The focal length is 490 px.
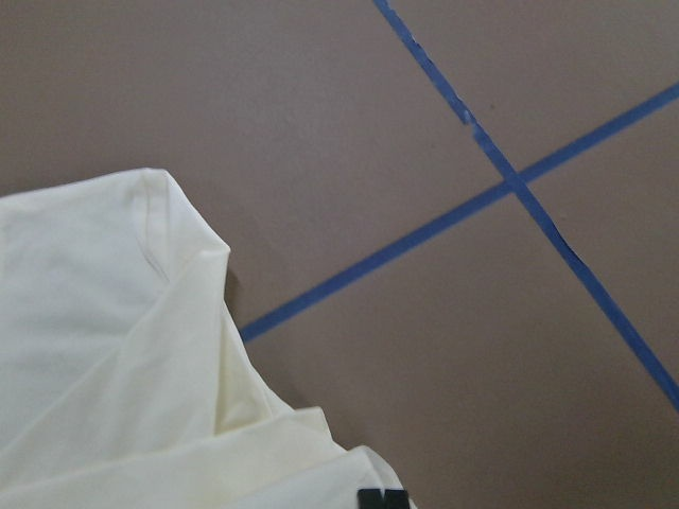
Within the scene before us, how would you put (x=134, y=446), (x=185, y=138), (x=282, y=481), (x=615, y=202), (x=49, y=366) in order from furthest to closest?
1. (x=185, y=138)
2. (x=615, y=202)
3. (x=49, y=366)
4. (x=134, y=446)
5. (x=282, y=481)

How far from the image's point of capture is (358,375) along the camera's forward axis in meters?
0.302

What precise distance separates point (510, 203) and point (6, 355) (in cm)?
34.6

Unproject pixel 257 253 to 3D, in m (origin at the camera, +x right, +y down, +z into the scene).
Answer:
(-0.056, 0.001, 0.329)

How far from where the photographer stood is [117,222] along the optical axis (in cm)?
34.0

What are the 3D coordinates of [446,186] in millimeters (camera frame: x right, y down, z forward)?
(73, -47, 341)

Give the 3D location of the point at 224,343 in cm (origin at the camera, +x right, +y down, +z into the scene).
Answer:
(-7.0, 5.4, 29.6)

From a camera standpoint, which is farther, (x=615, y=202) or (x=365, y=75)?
(x=365, y=75)

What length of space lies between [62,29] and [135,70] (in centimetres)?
8.0

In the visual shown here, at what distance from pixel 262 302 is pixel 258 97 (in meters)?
0.159

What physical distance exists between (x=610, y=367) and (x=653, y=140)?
167mm

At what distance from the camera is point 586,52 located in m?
0.373

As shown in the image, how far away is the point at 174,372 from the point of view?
29.2 cm

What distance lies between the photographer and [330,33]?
38.7 cm

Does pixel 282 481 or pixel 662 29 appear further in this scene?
pixel 662 29

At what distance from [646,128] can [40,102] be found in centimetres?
45.2

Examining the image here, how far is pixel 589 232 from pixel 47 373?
361mm

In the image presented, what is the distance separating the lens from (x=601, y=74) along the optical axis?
0.366 metres

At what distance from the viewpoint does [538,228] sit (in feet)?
1.081

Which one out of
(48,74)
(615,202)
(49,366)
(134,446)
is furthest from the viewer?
(48,74)

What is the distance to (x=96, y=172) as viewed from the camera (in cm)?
35.5

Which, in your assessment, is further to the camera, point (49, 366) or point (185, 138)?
point (185, 138)

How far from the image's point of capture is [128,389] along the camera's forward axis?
0.969ft
